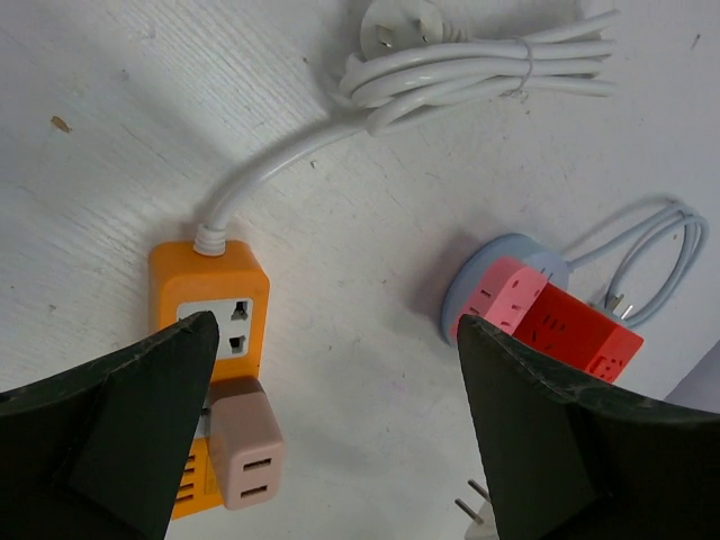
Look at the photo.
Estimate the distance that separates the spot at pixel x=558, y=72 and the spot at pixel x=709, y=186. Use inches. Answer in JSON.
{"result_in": 12.9}

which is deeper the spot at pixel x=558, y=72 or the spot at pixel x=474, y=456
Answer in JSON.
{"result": "spot at pixel x=474, y=456"}

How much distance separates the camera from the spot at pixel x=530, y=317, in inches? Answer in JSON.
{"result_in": 12.5}

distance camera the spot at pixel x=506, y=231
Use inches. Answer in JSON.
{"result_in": 12.5}

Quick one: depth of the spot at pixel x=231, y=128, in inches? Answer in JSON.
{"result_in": 7.7}

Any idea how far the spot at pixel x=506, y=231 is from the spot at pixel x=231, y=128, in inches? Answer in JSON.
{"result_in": 8.2}

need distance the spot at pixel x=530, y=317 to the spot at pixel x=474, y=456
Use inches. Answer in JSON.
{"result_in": 8.7}

